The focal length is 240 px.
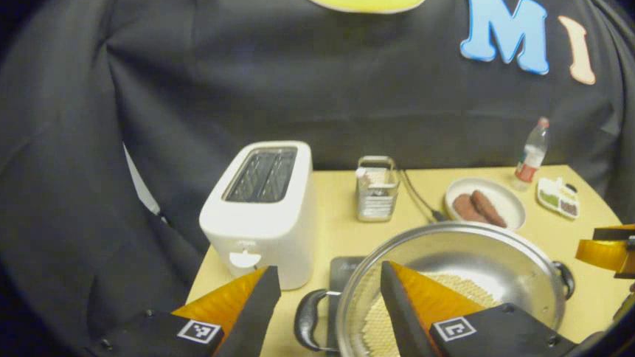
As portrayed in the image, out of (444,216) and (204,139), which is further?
(204,139)

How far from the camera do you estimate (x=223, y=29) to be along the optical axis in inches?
13.43

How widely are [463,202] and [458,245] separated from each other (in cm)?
18.4

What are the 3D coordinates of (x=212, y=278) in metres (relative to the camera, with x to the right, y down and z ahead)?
(-0.159, 0.175, 0.304)

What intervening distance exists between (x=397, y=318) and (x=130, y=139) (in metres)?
0.69

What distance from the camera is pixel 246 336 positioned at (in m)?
0.07

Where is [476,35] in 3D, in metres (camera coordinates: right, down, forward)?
(0.321, -0.321, 0.309)

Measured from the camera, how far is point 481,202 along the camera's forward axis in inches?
14.28

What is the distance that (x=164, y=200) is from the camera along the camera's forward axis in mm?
632

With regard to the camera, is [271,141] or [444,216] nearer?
[444,216]

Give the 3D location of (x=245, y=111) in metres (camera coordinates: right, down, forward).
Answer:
(-0.154, -0.158, 0.463)

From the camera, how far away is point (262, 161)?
30.9 centimetres

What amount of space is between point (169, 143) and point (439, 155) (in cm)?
66.3

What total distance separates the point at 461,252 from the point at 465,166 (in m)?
0.36

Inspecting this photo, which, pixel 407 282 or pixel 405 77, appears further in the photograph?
pixel 405 77

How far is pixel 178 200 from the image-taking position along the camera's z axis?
62.1 centimetres

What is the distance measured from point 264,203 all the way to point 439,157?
1.488 feet

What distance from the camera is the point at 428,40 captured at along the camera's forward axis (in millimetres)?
342

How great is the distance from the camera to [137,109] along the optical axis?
16.77 inches

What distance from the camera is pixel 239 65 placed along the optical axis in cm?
39.4

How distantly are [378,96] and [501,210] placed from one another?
36.7cm

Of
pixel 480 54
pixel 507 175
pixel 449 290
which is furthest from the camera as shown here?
pixel 507 175

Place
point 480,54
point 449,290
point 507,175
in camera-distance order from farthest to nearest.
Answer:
point 507,175 → point 480,54 → point 449,290
